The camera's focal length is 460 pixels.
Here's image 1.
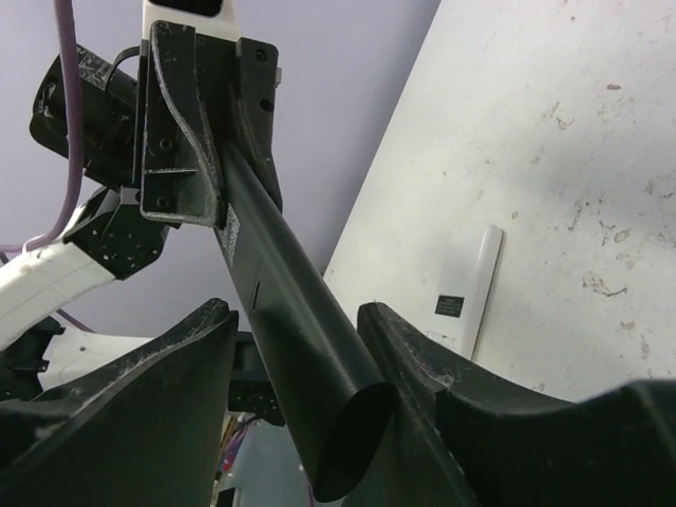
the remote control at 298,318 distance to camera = 11.6 centimetres
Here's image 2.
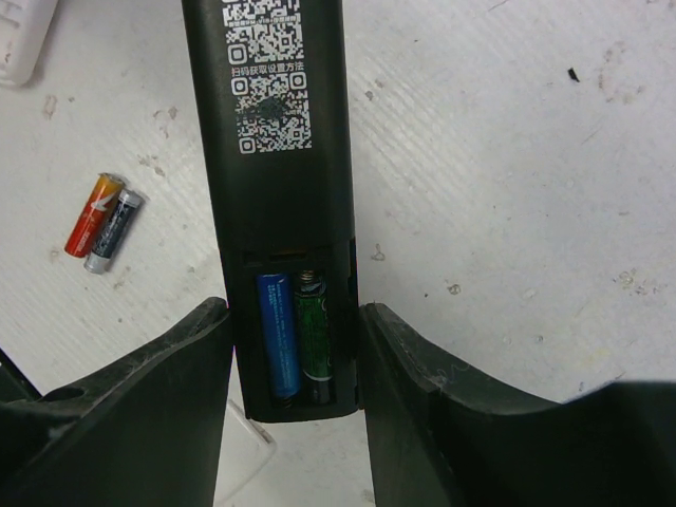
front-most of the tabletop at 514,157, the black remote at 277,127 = the black remote
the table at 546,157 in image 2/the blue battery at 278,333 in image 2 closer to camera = the blue battery
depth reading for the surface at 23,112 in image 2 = 21.2 centimetres
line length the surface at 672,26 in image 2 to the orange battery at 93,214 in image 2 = 26.2 centimetres
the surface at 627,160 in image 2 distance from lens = 20.2 centimetres
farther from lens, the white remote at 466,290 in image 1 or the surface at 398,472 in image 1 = the white remote at 466,290 in image 1
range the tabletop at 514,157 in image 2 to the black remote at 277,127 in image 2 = 12.8 centimetres
